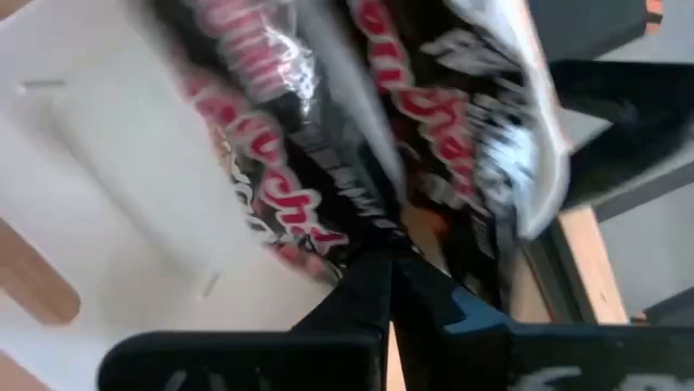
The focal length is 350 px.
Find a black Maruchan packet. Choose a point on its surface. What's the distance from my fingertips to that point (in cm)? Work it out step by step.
Where the fingertips would meet: at (387, 257), depth ≈ 10.9 cm
Black Maruchan packet: at (451, 82), depth ≈ 8.3 cm
Forward = object depth - fingertip depth = 8.3 - 10.9 = -2.6 cm
Right of the fingertips ≈ 1.3 cm
Down from the fingertips ≈ -4.6 cm
Distance = √(forward² + right² + down²) = √((-2.6)² + 1.3² + (-4.6)²) = 5.4 cm
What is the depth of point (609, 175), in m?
0.14
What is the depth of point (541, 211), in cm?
9.4
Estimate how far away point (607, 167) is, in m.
0.15
